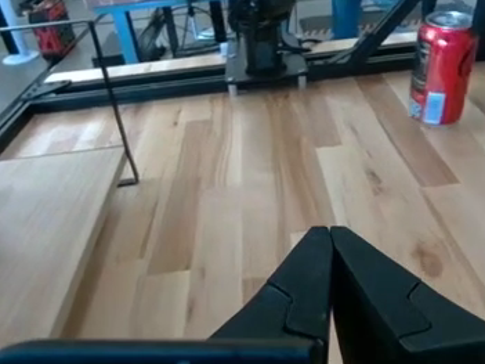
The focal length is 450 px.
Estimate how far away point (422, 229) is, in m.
0.40
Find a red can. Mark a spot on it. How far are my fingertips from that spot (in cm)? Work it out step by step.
Where the fingertips would meet: at (331, 248), depth ≈ 11.0 cm
Red can: at (445, 40), depth ≈ 48.4 cm
Ahead = object depth - fingertip depth = 48.4 - 11.0 = 37.4 cm
Right of the fingertips ≈ 15.8 cm
Down from the fingertips ≈ -15.9 cm
Total distance = sqrt(ahead^2 + right^2 + down^2) = sqrt(37.4^2 + 15.8^2 + (-15.9)^2) = 43.6 cm
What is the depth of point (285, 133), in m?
0.57
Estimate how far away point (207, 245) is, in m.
0.41
